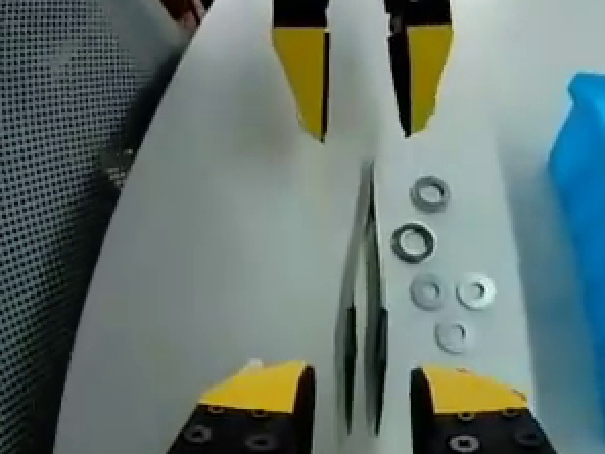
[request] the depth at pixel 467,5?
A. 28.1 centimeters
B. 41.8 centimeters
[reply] A. 28.1 centimeters
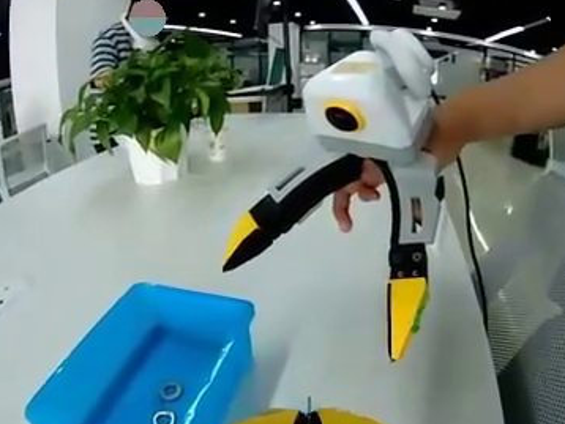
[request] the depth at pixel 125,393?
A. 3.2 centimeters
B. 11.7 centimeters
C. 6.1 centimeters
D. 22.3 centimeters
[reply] D. 22.3 centimeters
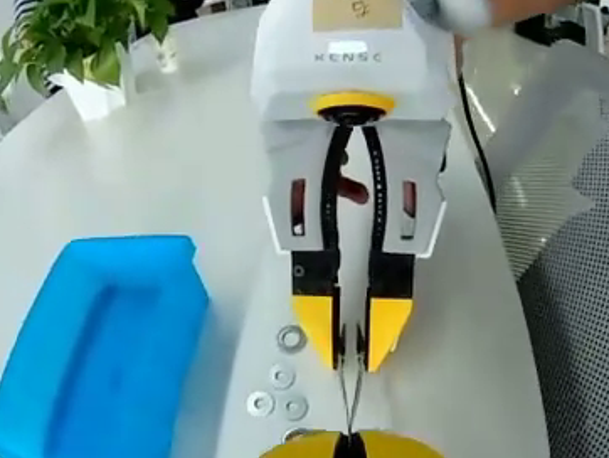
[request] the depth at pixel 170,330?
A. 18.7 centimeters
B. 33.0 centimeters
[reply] A. 18.7 centimeters
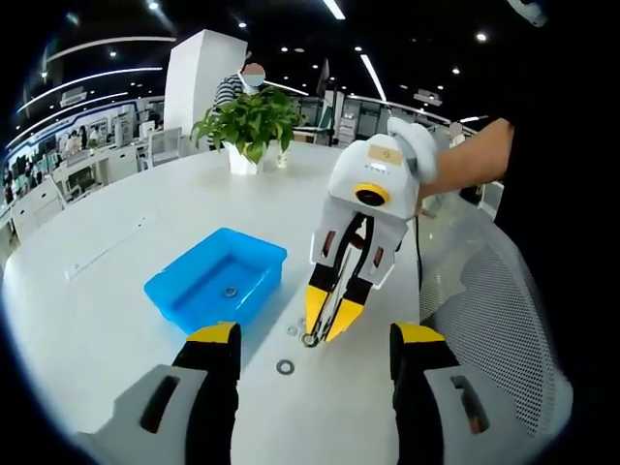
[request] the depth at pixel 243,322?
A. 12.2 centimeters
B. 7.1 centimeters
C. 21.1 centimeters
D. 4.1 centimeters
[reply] C. 21.1 centimeters
